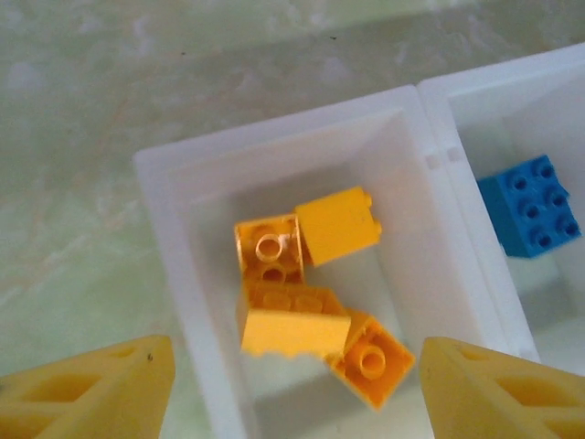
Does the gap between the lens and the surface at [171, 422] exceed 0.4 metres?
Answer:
no
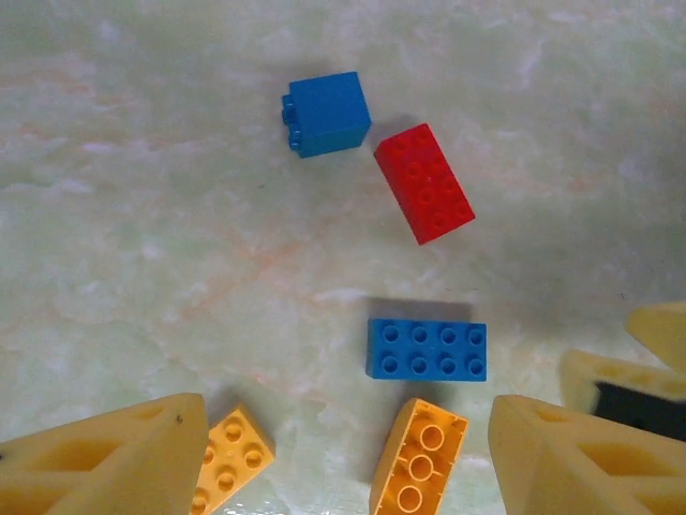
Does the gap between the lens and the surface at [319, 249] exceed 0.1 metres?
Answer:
yes
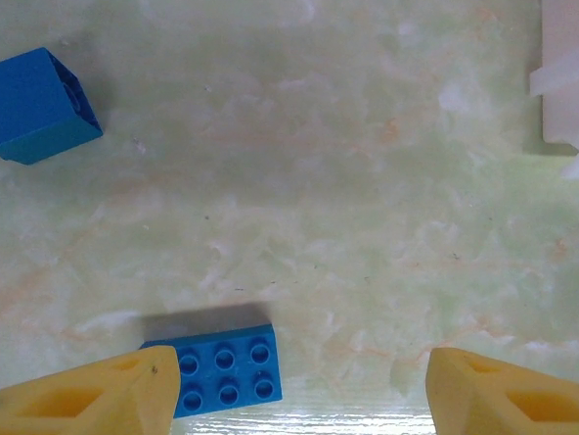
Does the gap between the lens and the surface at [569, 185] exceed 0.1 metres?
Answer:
yes
